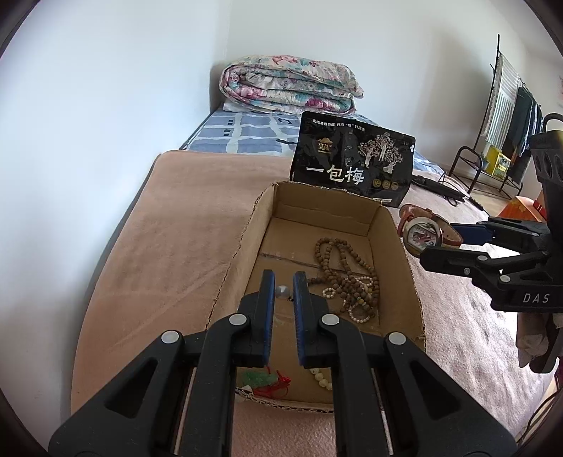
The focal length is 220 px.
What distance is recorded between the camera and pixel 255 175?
43.0 cm

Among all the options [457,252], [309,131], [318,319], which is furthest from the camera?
[309,131]

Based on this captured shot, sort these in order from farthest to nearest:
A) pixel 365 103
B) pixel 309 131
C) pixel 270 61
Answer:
1. pixel 365 103
2. pixel 270 61
3. pixel 309 131

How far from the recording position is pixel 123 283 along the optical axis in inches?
8.08

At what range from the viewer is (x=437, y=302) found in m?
0.24

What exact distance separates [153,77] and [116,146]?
0.611 feet

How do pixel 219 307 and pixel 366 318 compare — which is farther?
pixel 366 318

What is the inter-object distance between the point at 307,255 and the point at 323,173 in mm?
158

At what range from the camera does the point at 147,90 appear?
0.30 m

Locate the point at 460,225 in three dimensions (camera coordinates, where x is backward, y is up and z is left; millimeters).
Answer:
(-149, 1, -161)

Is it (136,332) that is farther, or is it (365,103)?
(365,103)

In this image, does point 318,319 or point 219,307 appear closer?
point 318,319

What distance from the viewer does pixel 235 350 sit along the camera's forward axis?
0.218 feet

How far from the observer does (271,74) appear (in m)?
0.85

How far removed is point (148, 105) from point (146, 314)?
1.265 feet

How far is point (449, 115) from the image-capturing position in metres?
1.43

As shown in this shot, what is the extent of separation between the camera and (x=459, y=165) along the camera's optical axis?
169.5cm

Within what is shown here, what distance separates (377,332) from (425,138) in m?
2.12

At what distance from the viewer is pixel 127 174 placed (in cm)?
30.2

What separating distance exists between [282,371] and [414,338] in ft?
0.40

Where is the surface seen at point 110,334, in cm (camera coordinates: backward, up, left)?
(-15.5, -11.3, 17.9)

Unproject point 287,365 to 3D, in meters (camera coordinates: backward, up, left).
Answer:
(-0.170, -0.124, -0.006)

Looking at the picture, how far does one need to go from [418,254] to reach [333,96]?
109.1 centimetres
